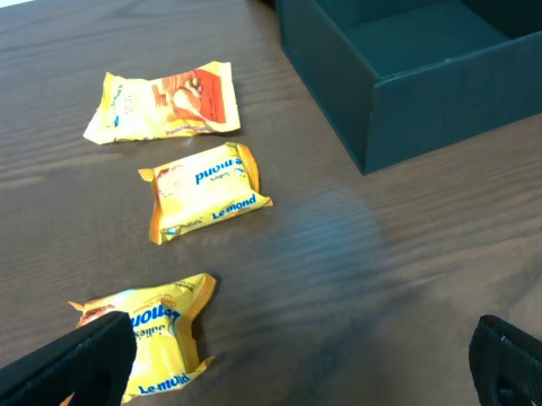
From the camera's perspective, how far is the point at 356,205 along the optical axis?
0.24 m

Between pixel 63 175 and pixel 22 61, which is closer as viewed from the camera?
pixel 63 175

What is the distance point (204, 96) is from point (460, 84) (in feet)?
0.59

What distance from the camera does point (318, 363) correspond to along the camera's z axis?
0.621 ft

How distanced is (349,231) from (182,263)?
10.8cm

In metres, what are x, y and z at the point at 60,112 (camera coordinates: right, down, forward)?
(-0.192, -0.083, 0.349)

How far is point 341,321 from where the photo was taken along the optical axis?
0.656 ft

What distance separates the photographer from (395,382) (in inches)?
7.01

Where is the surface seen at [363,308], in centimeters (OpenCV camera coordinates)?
(5.2, 5.9, 20.2)

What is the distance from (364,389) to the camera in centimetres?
17.9

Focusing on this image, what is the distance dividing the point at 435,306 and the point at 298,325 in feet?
0.25

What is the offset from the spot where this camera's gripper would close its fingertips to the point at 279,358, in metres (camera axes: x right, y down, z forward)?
(-0.002, 0.048, 0.099)

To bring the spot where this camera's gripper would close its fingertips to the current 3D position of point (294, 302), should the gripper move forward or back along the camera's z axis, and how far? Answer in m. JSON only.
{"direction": "forward", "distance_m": 0.116}

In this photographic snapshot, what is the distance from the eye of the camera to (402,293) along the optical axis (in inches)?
8.02

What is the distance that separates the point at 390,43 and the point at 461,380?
0.29m

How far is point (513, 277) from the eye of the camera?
0.651 ft

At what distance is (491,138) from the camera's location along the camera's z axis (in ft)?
0.86

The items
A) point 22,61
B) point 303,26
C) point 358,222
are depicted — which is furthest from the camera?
point 22,61

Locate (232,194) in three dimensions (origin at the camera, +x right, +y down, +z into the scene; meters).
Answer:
(-0.024, -0.005, 0.236)

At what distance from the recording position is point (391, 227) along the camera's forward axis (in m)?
0.23

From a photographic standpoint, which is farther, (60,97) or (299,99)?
(60,97)

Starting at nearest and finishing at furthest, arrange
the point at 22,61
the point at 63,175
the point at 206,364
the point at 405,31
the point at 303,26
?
the point at 206,364 → the point at 303,26 → the point at 63,175 → the point at 405,31 → the point at 22,61

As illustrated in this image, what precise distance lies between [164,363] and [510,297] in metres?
0.19

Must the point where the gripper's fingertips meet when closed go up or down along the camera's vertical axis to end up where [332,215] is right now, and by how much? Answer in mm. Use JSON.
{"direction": "up", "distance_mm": 25}

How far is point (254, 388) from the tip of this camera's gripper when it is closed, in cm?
11.2

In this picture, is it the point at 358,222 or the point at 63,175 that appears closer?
the point at 358,222

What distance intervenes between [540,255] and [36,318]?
0.30 m
